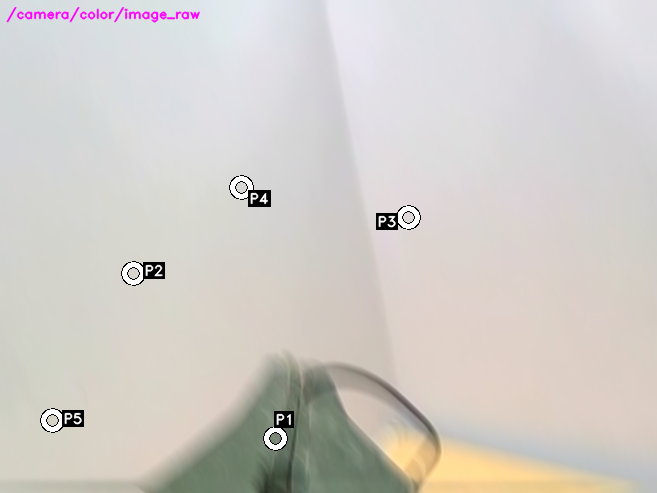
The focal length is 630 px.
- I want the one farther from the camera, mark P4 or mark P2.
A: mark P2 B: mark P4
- B
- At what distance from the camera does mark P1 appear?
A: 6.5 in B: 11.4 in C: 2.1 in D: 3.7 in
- D
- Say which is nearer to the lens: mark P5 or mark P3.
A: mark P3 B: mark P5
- B
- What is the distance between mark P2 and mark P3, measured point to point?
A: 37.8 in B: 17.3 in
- B
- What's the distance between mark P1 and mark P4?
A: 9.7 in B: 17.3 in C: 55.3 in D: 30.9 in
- D
